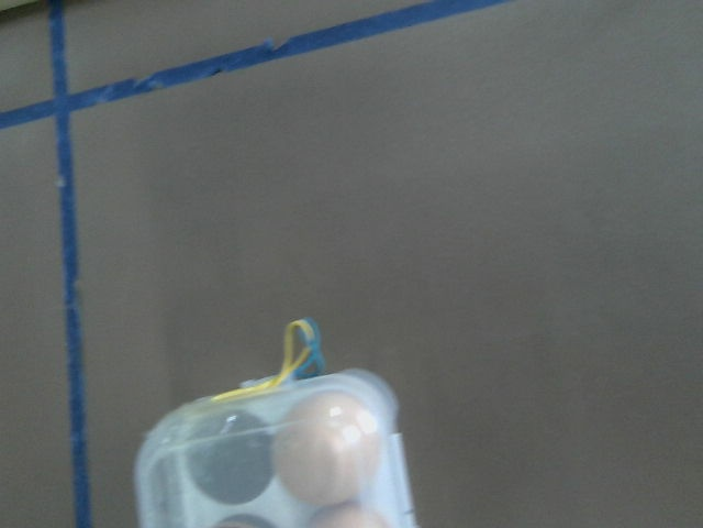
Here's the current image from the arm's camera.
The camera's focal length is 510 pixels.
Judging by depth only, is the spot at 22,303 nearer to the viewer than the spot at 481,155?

no

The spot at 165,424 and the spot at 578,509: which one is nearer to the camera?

the spot at 578,509

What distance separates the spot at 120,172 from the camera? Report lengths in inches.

11.1 in

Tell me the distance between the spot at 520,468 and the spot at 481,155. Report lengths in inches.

5.8 in

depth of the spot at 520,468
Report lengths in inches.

9.1 in

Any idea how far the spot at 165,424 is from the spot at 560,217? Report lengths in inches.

8.7 in

